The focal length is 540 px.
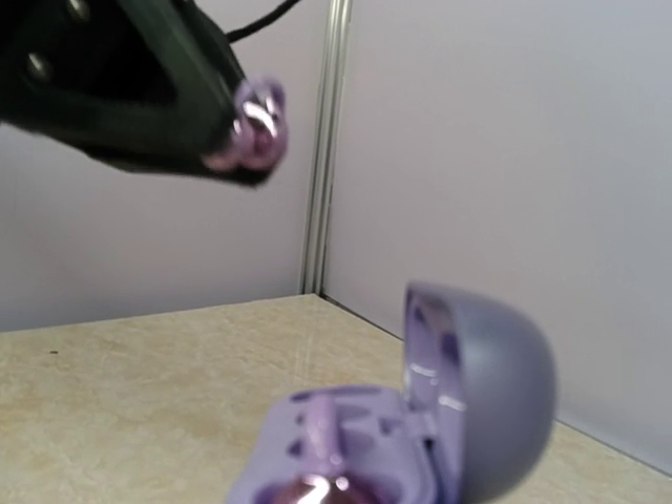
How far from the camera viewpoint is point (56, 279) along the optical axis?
755mm

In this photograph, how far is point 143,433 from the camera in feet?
1.663

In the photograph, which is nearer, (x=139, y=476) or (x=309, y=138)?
(x=139, y=476)

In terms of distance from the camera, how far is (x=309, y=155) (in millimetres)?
986

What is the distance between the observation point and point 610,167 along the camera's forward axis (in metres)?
0.579

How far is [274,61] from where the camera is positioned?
2.914 feet

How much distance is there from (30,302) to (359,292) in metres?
0.544

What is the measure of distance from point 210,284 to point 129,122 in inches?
31.94

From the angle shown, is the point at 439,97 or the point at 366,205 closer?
the point at 439,97

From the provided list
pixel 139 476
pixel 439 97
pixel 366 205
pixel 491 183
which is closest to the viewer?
pixel 139 476

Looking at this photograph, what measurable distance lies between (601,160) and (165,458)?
575 millimetres

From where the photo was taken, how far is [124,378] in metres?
0.606

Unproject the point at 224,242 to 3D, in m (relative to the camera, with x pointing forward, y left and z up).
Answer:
(0.921, 0.185, 0.018)

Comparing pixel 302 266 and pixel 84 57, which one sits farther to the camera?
pixel 302 266

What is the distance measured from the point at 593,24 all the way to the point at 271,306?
650 millimetres

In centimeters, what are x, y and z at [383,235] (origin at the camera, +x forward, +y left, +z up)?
(89.4, -8.9, 2.8)

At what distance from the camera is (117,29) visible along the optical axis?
152 millimetres

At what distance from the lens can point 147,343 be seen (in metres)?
0.707

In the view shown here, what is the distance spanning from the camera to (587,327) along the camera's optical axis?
613 millimetres

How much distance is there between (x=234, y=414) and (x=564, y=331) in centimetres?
41.2

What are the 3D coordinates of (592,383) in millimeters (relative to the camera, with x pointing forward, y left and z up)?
(608, -321, -161)

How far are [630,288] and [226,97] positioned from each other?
0.581m

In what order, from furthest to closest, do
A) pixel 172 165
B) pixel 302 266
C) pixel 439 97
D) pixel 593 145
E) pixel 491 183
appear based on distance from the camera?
pixel 302 266 > pixel 439 97 > pixel 491 183 > pixel 593 145 > pixel 172 165
